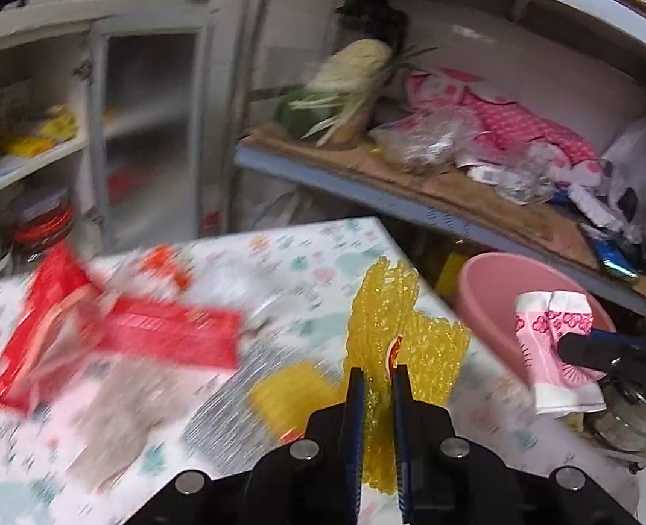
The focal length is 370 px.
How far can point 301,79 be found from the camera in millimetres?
548

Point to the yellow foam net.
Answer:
[401, 334]

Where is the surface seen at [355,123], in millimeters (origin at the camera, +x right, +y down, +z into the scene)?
(50, -236, 599)

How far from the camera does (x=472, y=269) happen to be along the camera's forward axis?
43.0 cm

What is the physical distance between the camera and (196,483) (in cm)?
6.5

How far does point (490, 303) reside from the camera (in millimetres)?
490

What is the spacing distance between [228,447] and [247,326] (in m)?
0.101

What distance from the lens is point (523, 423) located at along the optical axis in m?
0.252

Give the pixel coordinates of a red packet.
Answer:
(45, 334)

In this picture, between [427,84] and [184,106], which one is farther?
[427,84]

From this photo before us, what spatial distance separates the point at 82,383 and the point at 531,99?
36.56 inches

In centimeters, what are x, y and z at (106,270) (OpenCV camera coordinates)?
(-21.8, 0.4, 32.7)

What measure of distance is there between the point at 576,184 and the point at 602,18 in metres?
0.399

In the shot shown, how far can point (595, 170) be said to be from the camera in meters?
0.590

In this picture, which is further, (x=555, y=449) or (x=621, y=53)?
(x=621, y=53)

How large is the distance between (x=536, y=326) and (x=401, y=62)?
588 millimetres

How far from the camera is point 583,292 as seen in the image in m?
0.416

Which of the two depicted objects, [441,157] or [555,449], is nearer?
[555,449]

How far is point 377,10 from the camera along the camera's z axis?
62.5 centimetres

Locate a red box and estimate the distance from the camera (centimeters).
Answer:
(172,331), 25.0 centimeters
